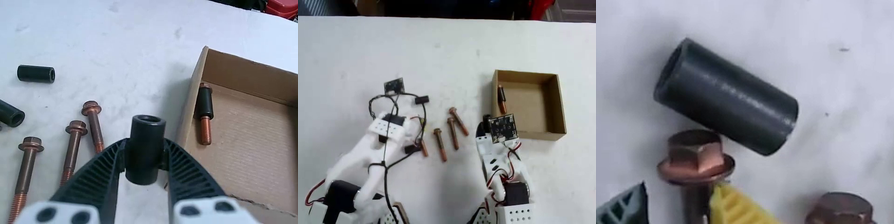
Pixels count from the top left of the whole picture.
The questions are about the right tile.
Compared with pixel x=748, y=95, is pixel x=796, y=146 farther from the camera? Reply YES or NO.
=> YES
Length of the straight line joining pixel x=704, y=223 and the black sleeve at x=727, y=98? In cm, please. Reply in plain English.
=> The direct distance between pixel x=704, y=223 and the black sleeve at x=727, y=98 works out to 3.9 cm.
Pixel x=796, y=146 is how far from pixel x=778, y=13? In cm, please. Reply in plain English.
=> The real-world distance between pixel x=778, y=13 and pixel x=796, y=146 is approximately 4.2 cm.
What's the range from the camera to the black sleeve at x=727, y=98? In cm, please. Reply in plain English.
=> The depth at the black sleeve at x=727, y=98 is 13.1 cm.
